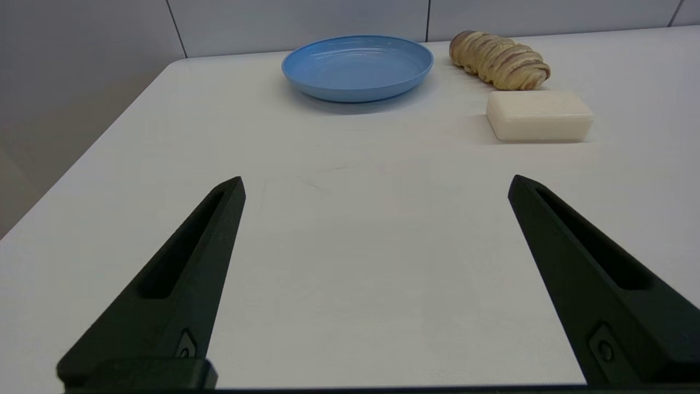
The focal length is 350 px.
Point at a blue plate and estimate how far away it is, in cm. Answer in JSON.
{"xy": [351, 69], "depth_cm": 50.7}
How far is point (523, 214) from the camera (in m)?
0.112
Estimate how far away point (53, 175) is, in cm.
73.8
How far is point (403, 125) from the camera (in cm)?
38.6
